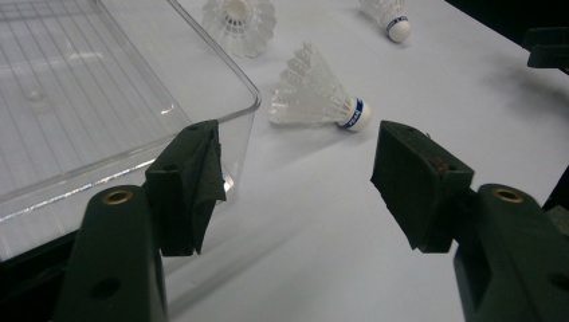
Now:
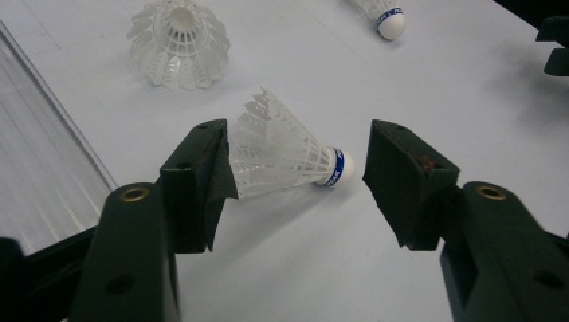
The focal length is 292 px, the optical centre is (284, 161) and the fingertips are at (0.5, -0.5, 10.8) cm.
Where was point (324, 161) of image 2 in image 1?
[346, 107]
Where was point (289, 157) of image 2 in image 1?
[319, 99]
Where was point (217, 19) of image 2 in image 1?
[269, 3]
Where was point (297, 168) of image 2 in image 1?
[324, 108]
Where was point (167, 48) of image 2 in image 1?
[224, 28]
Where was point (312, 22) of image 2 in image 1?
[334, 25]
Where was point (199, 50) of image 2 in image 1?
[248, 31]
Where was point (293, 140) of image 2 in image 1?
[324, 86]
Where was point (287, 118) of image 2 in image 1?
[323, 69]
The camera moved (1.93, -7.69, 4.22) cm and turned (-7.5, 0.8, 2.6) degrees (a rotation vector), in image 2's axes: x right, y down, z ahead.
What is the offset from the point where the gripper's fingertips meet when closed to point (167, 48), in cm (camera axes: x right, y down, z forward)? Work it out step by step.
In image 1: (224, 28)
Lens distortion: small
With the camera's turn undone = (224, 28) rotated by (7.5, -0.8, -2.6) degrees = (208, -19)
Shift in y = -19 - 48 = -67 px
Pixels from centre = -19 - 161 = -180 px
Depth = (focal length * move down - pixels from centre * move ahead) / shift = (292 * (-7.69) - (-180) * 4.22) / (-67) = (-2245.48 - (-759.6)) / (-67) = -1485.88 / (-67) = 22.2 cm
Right of the camera = (x - centre x) * depth / focal length = (167 - 284) * 22.2 / 292 = -8.9 cm
Down from the camera = (y - centre y) * depth / focal length = (48 - 161) * 22.2 / 292 = -8.6 cm
From the fingertips = (right, down, depth) - fingertips = (-8.9, -8.6, 22.2) - (0.5, -0.5, 10.8) = (-9.4, -8.1, 11.4) cm
Between the fingers? no
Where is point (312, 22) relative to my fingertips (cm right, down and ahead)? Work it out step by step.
In image 1: (334, 25)
Lens distortion: small
With the camera's turn undone = (334, 25) rotated by (7.5, -0.8, -2.6) degrees = (326, -27)
Shift in y = -27 - 22 = -49 px
Pixels from centre = -27 - 161 = -188 px
Depth = (focal length * move down - pixels from centre * move ahead) / shift = (292 * (-7.69) - (-188) * 4.22) / (-49) = (-2245.48 - (-793.36)) / (-49) = -1452.12 / (-49) = 29.6 cm
Right of the camera = (x - centre x) * depth / focal length = (312 - 284) * 29.6 / 292 = 2.8 cm
Down from the camera = (y - centre y) * depth / focal length = (22 - 161) * 29.6 / 292 = -14.1 cm
From the fingertips = (right, down, depth) - fingertips = (2.8, -14.1, 29.6) - (0.5, -0.5, 10.8) = (2.3, -13.6, 18.8) cm
Between the fingers? no
